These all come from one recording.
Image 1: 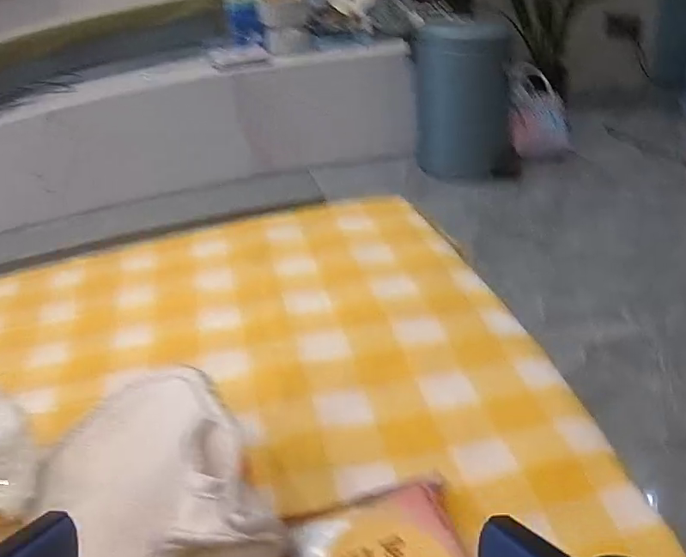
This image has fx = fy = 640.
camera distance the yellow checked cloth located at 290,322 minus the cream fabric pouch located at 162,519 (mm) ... 167
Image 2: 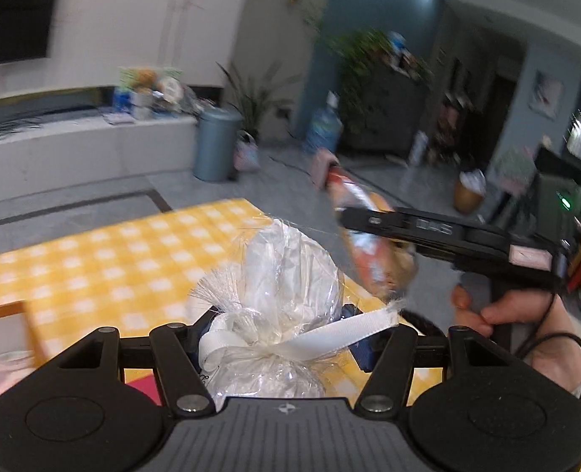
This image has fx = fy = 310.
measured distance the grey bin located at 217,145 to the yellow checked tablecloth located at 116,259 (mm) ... 1264
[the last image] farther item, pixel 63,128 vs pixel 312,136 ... pixel 312,136
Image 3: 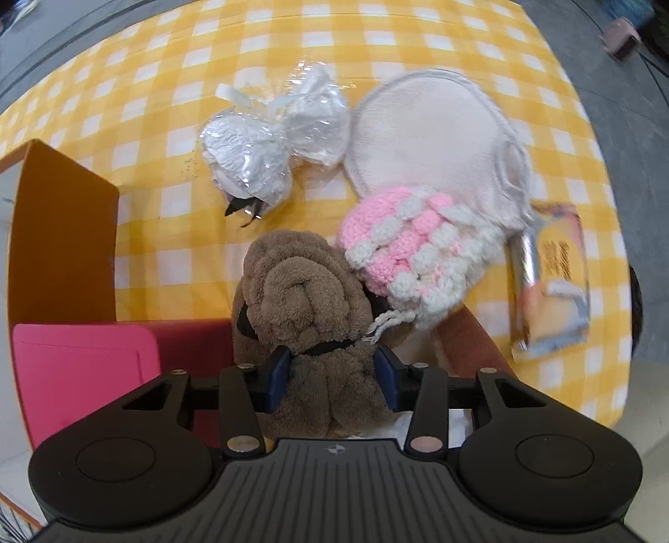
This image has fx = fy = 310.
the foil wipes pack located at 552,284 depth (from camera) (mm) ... 186
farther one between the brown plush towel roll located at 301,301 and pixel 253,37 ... pixel 253,37
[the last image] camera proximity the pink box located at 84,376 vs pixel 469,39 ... pink box located at 84,376
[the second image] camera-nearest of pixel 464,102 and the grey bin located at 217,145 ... grey bin located at 217,145
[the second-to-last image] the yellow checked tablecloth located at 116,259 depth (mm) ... 445
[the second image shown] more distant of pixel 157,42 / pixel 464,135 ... pixel 464,135
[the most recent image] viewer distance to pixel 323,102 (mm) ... 169
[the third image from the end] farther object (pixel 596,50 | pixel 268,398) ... pixel 596,50
